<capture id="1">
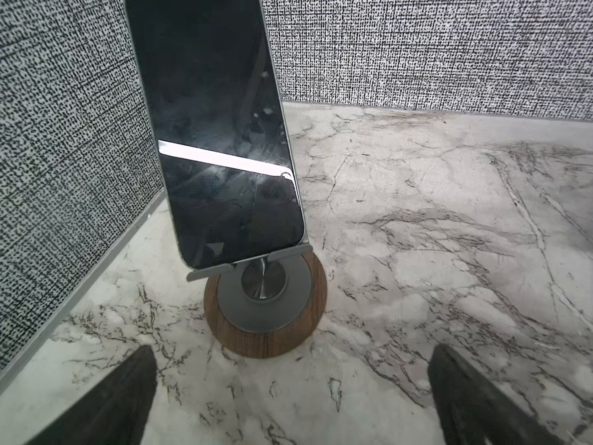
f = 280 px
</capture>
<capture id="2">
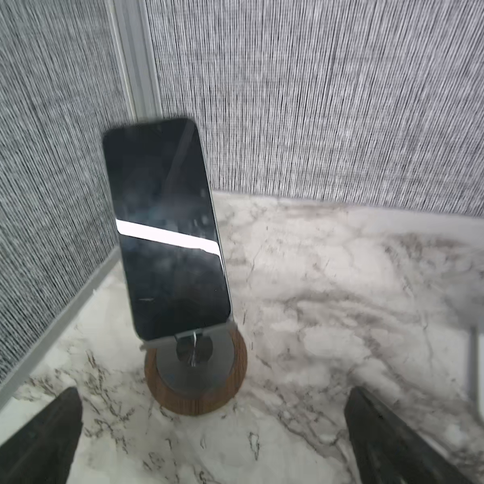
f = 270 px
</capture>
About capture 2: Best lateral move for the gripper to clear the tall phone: right.
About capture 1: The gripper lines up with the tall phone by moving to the left.
